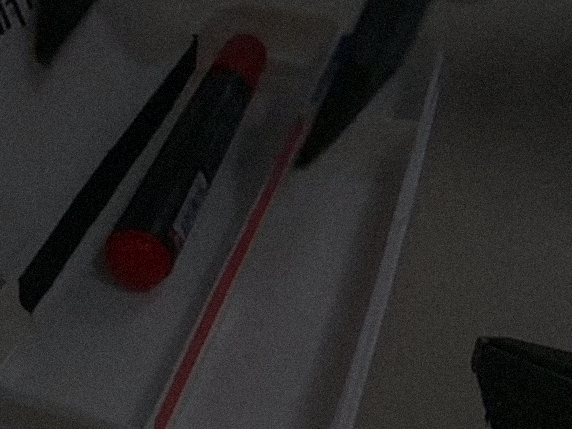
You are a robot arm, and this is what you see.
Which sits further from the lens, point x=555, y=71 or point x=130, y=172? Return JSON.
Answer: {"value": "point x=555, y=71"}
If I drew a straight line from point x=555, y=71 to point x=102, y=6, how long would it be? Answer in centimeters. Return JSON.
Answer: {"value_cm": 17}
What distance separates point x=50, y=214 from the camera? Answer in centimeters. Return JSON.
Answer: {"value_cm": 20}
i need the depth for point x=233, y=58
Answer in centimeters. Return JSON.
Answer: {"value_cm": 27}
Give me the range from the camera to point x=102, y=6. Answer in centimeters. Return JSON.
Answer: {"value_cm": 24}
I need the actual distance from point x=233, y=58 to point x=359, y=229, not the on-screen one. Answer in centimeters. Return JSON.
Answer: {"value_cm": 8}
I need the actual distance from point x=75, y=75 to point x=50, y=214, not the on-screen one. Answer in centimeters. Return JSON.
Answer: {"value_cm": 5}
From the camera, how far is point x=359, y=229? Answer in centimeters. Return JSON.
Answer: {"value_cm": 23}
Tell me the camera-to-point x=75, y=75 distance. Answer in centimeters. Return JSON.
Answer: {"value_cm": 22}
